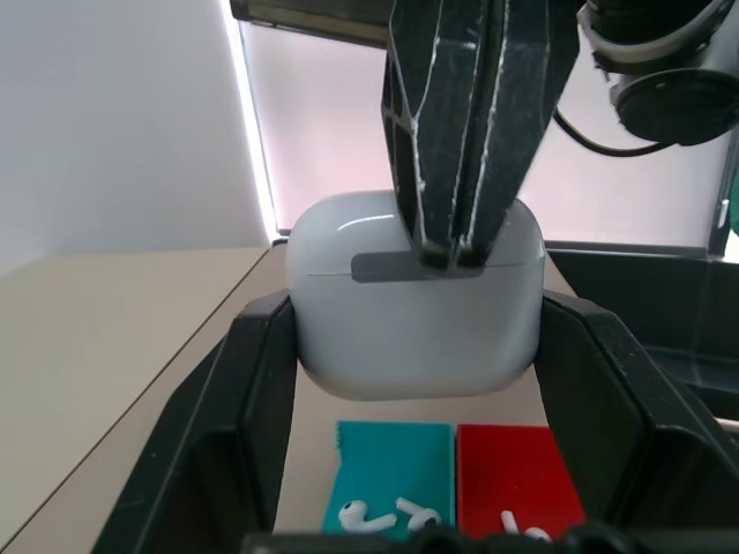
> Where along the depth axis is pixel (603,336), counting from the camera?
Somewhere near 0.072 m.
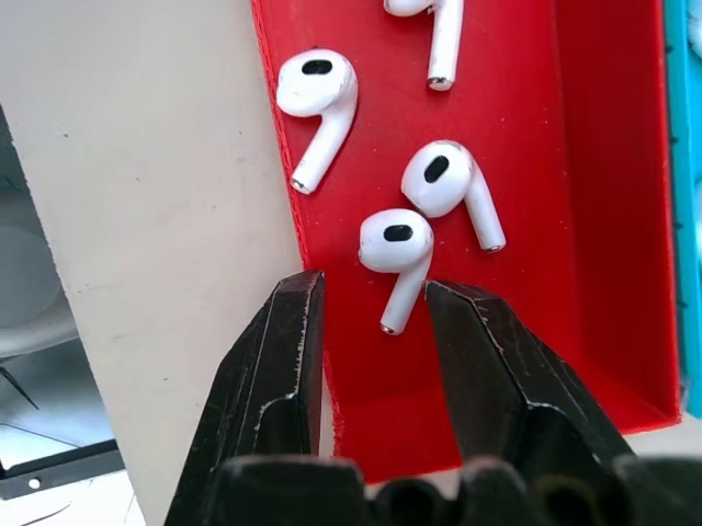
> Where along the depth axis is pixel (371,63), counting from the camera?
Somewhere near 0.110 m.
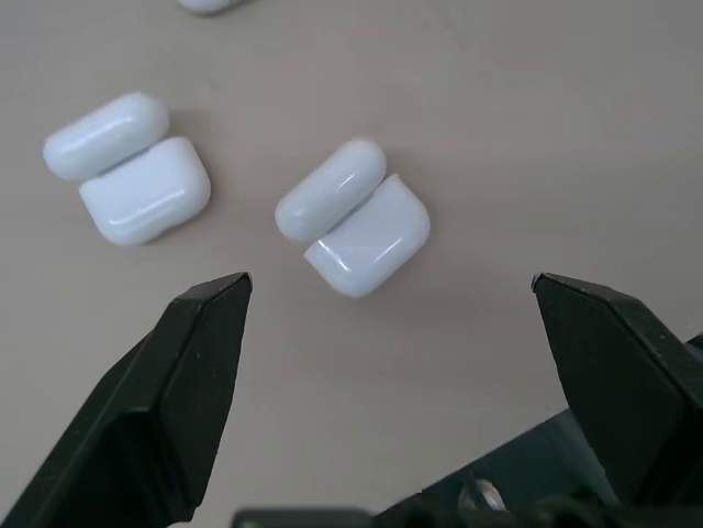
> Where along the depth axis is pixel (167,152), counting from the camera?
Somewhere near 0.176 m.
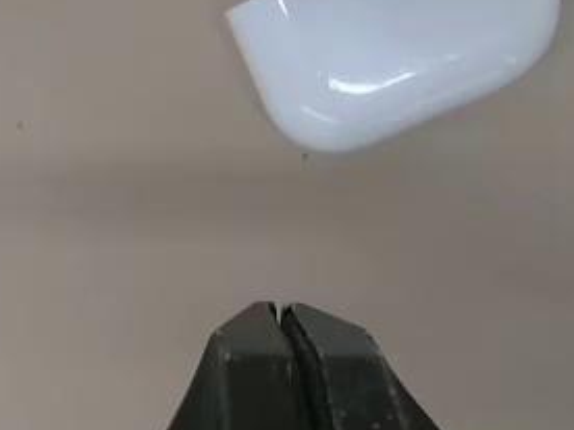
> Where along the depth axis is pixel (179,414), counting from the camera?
Somewhere near 0.074 m.
